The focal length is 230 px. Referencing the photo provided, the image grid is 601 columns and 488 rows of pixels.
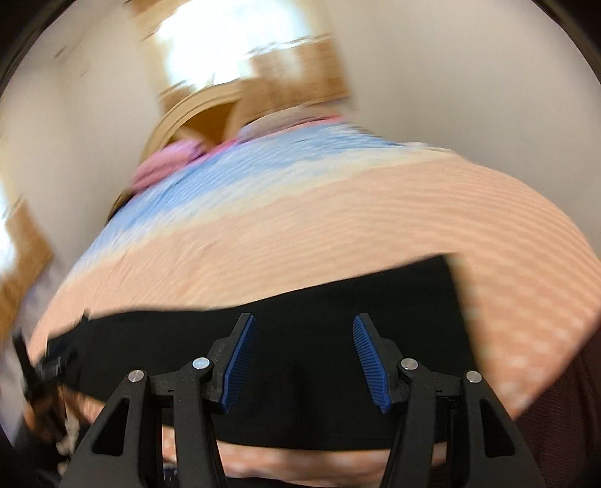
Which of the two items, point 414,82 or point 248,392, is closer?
point 248,392

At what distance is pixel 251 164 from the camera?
2.551 feet

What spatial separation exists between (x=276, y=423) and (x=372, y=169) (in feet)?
1.360

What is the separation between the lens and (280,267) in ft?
0.824

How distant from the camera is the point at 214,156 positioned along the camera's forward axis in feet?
4.104

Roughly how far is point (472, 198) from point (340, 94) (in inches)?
68.95

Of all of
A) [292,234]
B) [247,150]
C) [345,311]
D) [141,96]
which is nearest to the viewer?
[345,311]

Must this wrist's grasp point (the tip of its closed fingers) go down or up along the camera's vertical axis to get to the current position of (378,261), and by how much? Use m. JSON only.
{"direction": "up", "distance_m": 0.033}

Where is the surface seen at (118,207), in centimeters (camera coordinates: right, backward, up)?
(-160.4, -150.1, 44.0)

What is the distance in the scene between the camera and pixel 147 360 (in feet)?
0.639

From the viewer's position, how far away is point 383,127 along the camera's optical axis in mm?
1655

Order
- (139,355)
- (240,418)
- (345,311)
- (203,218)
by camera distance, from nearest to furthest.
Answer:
(240,418) < (345,311) < (139,355) < (203,218)

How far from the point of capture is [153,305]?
279 millimetres

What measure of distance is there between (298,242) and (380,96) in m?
1.890

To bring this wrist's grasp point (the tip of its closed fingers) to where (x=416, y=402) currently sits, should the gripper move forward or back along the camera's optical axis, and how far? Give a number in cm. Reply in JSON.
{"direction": "back", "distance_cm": 7.5}

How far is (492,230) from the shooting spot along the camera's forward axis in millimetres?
162

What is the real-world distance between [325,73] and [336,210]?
1719 millimetres

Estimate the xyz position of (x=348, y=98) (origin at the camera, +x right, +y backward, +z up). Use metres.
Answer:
(0.366, -1.509, 1.279)

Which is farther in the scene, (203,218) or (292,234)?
(203,218)

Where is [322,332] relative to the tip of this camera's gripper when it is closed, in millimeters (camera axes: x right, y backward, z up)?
(13, -30, -16)

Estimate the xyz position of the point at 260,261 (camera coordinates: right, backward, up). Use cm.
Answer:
(-5.1, -27.5, -0.4)

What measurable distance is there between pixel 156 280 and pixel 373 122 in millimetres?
1939

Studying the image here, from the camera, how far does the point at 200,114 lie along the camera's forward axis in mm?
1456

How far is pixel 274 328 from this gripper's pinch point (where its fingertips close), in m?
0.054

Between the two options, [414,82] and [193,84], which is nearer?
[414,82]

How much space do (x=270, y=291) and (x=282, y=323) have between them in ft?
0.182

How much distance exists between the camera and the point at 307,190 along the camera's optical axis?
0.433m
